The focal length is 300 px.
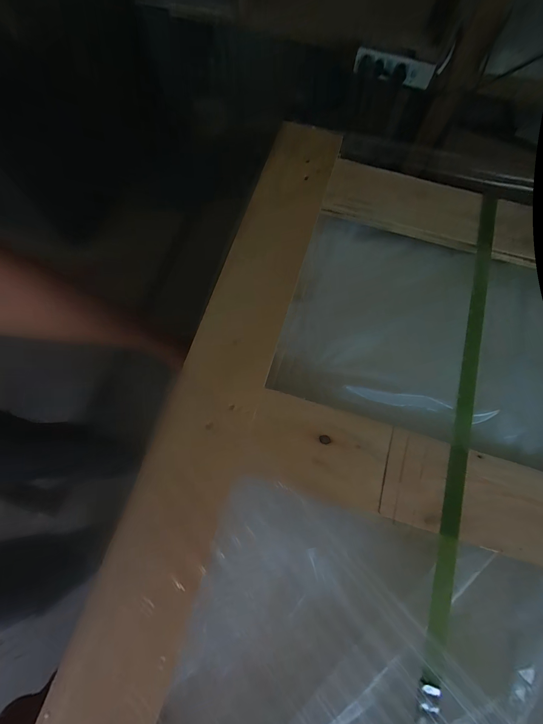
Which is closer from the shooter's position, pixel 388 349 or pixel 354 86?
pixel 388 349

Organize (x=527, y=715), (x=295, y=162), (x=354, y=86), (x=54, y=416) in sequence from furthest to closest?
(x=354, y=86), (x=54, y=416), (x=295, y=162), (x=527, y=715)

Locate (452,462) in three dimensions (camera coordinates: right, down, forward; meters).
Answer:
(0.165, 0.092, 0.276)

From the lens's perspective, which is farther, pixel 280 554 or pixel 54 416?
pixel 54 416

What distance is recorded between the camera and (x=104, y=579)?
9.27 inches

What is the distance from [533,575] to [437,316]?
25.4 centimetres

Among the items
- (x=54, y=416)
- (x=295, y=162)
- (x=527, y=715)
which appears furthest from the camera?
(x=54, y=416)

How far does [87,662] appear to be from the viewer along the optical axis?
0.718ft

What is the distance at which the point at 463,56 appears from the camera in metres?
0.740

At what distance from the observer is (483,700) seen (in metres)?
0.227

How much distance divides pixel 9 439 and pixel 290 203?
23.39 inches

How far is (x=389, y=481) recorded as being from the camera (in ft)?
0.880

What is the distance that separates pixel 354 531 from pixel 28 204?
147.7 centimetres

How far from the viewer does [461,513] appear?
10.47 inches

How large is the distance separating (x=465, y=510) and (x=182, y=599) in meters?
0.253

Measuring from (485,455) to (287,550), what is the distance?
0.661ft

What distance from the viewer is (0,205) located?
112.1 cm

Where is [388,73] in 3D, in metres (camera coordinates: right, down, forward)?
(0.303, -0.749, 0.782)

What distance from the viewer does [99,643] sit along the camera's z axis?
224 mm

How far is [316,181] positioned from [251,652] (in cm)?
46.8

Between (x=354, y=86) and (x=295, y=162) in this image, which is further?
(x=354, y=86)

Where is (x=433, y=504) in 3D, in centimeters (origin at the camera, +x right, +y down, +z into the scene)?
(14.2, 12.5, 26.5)

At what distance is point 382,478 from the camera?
0.269 meters
